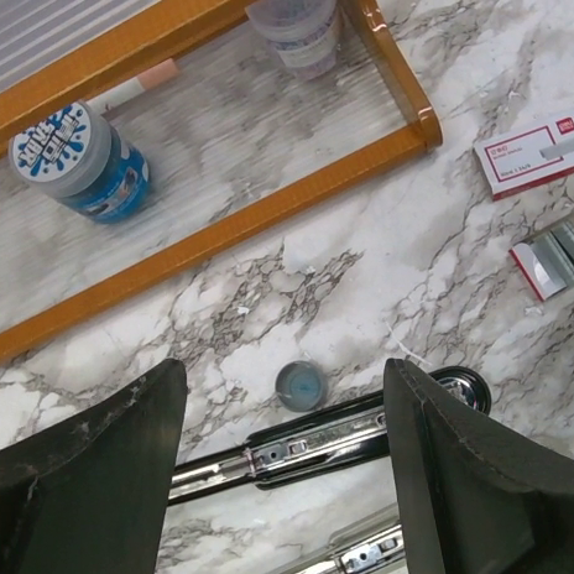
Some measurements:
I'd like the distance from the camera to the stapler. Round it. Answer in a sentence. I'd estimate 13 inches.
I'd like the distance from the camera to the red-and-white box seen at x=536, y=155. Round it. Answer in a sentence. I'd estimate 14 inches.
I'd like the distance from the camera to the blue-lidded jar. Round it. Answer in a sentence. I'd estimate 13 inches.
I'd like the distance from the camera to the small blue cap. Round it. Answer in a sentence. I'd estimate 13 inches.
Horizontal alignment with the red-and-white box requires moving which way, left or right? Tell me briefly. right
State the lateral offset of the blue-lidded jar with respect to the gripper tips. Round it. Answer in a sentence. It comes to 5 inches to the left.
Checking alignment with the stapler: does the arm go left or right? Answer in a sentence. That's right.
